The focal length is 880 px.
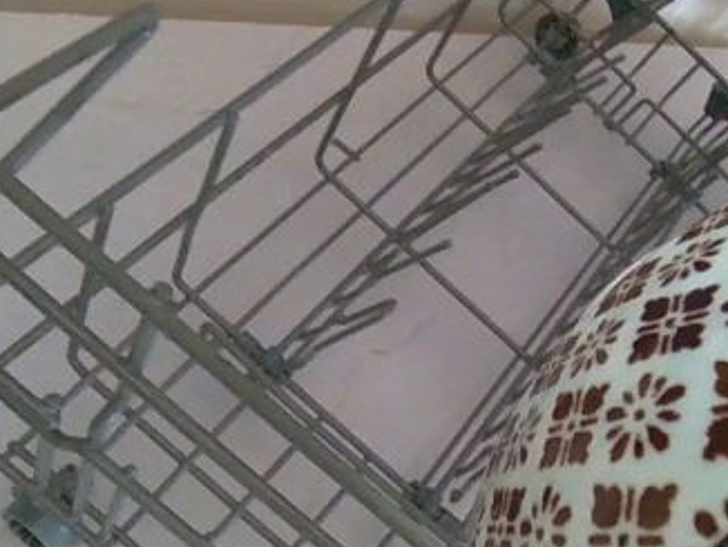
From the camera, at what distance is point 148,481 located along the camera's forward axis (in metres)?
0.405

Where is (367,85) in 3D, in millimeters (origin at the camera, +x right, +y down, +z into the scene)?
(4, -115, 562)

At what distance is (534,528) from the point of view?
0.067 m

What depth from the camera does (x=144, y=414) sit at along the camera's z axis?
42.0cm

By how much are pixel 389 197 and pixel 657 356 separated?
45.1cm

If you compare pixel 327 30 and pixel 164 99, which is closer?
pixel 164 99

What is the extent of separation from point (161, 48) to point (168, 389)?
214 millimetres

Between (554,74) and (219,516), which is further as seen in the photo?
(554,74)

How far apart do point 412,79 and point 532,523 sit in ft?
1.728

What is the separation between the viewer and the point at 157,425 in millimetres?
418

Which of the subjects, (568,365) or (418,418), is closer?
(568,365)

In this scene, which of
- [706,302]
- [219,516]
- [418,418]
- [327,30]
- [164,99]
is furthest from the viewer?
[327,30]

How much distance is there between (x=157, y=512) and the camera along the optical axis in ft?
0.814

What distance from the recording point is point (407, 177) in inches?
20.66

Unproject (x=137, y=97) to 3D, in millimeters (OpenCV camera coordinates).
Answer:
(-123, -96, 514)

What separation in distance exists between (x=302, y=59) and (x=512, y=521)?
0.502 metres

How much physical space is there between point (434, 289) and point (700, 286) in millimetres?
429

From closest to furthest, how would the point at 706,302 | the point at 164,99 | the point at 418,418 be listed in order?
the point at 706,302
the point at 418,418
the point at 164,99

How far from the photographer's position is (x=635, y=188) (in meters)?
0.581

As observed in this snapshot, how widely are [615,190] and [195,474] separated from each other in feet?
1.082

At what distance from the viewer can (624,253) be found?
0.543 meters

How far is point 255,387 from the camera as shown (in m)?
0.190

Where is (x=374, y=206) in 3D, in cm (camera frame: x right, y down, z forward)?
(0.7, -3.7, 50.8)
